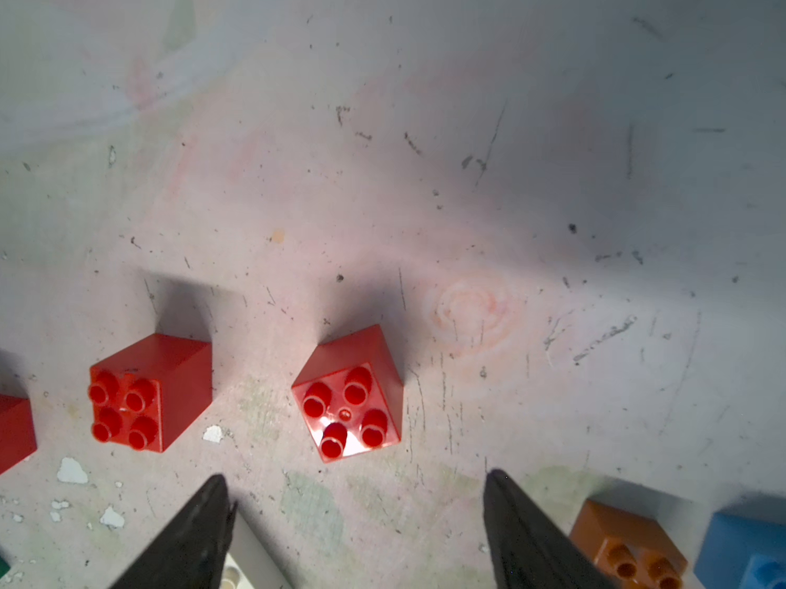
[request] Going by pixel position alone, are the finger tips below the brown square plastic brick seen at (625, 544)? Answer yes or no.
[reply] no
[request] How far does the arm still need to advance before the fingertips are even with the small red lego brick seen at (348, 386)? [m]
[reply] approx. 0.037m
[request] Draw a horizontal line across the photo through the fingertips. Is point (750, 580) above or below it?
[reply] below
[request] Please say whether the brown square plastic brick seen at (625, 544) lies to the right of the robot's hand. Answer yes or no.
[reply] yes
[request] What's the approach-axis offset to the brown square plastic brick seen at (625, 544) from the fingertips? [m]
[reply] approx. 0.024m
